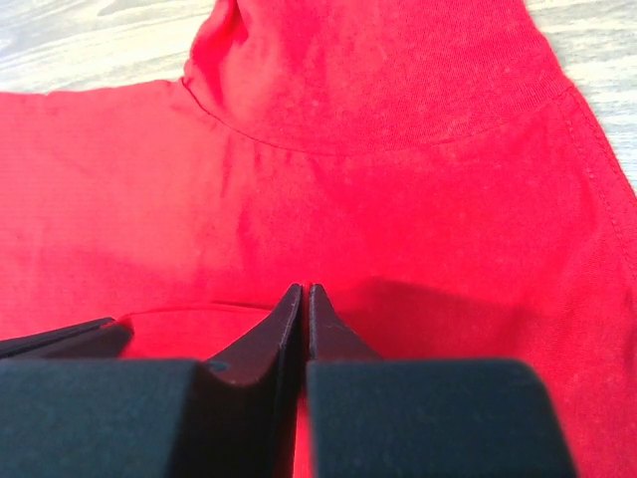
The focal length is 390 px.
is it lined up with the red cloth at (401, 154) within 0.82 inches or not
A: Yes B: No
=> B
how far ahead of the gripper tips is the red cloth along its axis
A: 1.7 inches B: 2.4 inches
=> B
